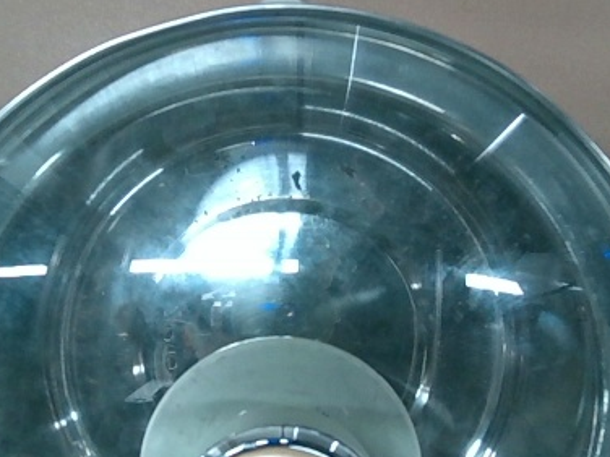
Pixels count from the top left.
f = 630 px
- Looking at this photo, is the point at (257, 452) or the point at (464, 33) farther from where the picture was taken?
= point at (464, 33)
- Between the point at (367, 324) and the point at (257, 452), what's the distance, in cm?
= 8.6
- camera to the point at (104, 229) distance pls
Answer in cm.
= 19.7
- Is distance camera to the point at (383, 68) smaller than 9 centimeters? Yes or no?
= No
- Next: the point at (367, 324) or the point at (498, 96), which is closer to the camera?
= point at (498, 96)
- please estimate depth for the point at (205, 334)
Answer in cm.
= 20.1
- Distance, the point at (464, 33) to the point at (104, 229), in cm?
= 20.5
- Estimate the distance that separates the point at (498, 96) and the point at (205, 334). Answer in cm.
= 11.4
